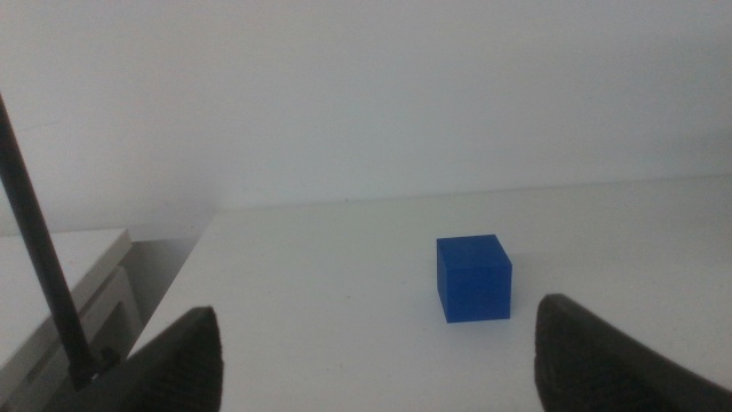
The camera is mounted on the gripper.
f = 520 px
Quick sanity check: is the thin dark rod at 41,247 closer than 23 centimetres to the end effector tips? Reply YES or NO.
NO

